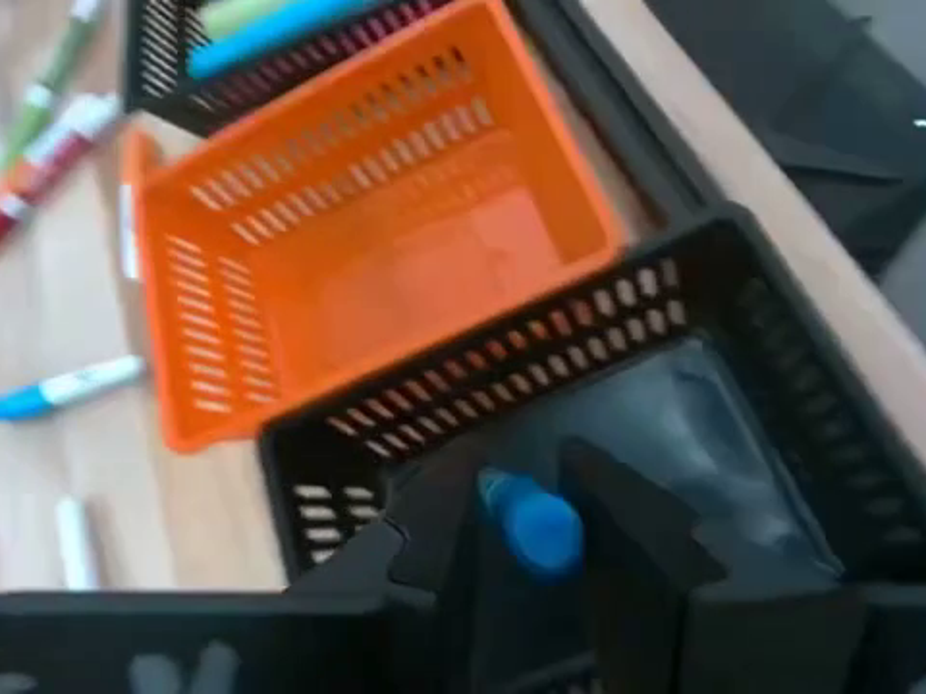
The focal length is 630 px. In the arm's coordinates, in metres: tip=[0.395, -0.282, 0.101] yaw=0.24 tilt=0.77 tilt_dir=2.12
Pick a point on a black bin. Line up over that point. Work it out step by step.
Black bin: pixel (745, 417)
Spot straight below the gripper: (583, 516)
Offset right in the picture: about 0.053 m
Offset up in the picture: about 0.028 m
Picture right, in the arm's axes = (cos(yaw), sin(yaw)) = (cos(0.24), sin(0.24)) = (0.971, 0.238)
Picture up, in the arm's axes = (-sin(yaw), cos(yaw)) = (-0.238, 0.971)
Move = offset right * picture right + offset up * picture up = 0.053 * (0.971, 0.238) + 0.028 * (-0.238, 0.971) = (0.045, 0.040) m
New position = tip + move = (0.395, -0.282) + (0.045, 0.040) = (0.440, -0.242) m
Distance to move = sqrt(0.045^2 + 0.040^2) = 0.060 m
Lined up already (within 0.02 m)? 0.060 >= 0.02, so no
